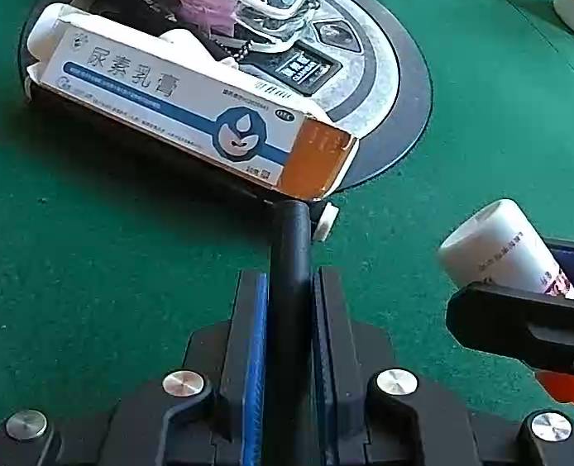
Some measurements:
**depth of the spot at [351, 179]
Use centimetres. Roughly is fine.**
roughly 22 centimetres

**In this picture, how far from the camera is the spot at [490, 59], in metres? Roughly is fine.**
roughly 0.31 metres

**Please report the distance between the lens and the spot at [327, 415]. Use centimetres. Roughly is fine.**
roughly 8 centimetres

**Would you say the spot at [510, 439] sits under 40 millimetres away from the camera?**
no

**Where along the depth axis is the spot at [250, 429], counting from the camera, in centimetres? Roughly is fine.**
roughly 8 centimetres

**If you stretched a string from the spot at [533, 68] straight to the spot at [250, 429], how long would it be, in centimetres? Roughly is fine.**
roughly 33 centimetres

